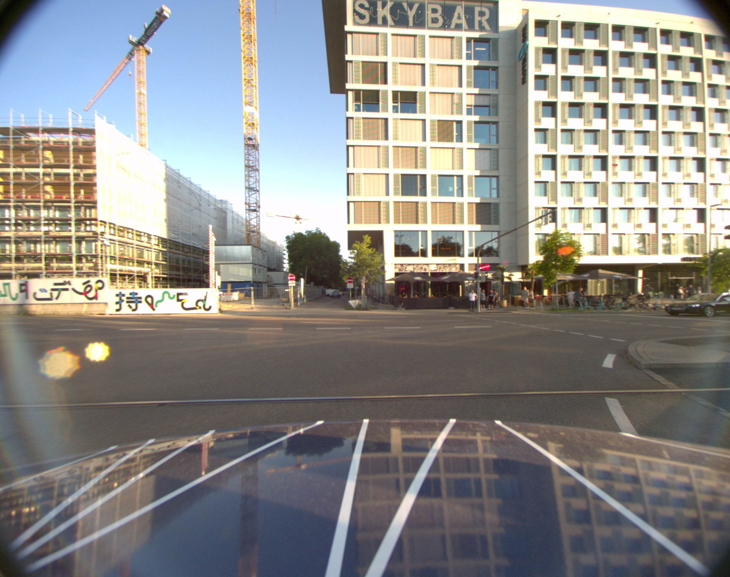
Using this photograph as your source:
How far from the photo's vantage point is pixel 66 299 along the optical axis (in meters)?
20.9

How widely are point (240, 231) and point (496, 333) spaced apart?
232 feet

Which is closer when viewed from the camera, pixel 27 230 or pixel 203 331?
pixel 203 331

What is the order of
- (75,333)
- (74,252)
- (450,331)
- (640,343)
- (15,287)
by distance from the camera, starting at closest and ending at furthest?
(640,343) < (450,331) < (75,333) < (15,287) < (74,252)

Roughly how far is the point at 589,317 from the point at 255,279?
1573 inches

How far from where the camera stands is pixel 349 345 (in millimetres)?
7998

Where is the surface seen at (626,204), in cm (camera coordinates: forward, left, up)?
(2794, -2833, 939)

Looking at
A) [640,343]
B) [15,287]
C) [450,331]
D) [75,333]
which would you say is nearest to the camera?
[640,343]

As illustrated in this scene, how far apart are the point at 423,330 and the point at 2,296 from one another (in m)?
34.3

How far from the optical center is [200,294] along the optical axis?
68.0 ft

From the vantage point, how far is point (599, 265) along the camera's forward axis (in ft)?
99.2

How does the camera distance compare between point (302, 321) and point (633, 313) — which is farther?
point (633, 313)

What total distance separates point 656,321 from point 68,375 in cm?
2274

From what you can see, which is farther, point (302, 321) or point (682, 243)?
point (682, 243)

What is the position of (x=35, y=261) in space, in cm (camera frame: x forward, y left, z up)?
(2867, 3697, 340)

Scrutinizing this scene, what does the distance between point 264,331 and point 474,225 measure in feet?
84.9

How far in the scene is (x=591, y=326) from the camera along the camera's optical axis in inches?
455

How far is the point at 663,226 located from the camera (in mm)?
28435

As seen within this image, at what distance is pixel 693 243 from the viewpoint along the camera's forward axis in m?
28.9

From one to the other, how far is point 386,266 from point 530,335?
1978 cm

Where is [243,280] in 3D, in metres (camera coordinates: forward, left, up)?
(39.52, 18.94, 1.70)

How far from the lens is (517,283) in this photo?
98.6 ft

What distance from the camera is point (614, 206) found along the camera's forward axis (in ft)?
91.3
